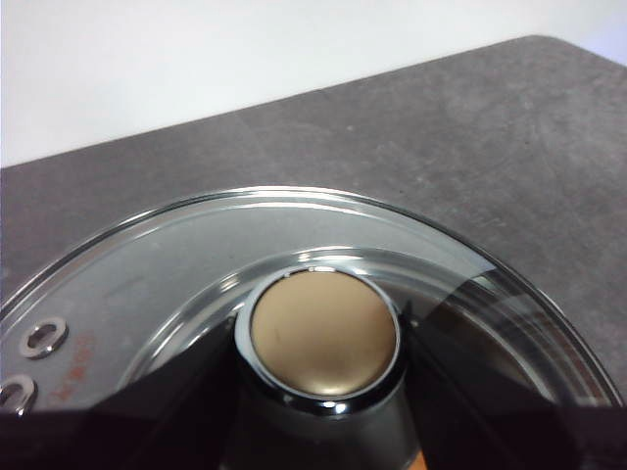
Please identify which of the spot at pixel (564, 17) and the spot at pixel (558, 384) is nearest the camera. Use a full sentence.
Of the spot at pixel (564, 17) and the spot at pixel (558, 384), the lower depth value goes to the spot at pixel (558, 384).
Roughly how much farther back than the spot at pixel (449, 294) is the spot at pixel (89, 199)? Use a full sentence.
The spot at pixel (89, 199) is farther from the camera than the spot at pixel (449, 294) by 35.0 cm.
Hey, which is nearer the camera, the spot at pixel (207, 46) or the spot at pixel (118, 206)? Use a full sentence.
Checking the spot at pixel (207, 46) against the spot at pixel (118, 206), the one with less depth is the spot at pixel (118, 206).
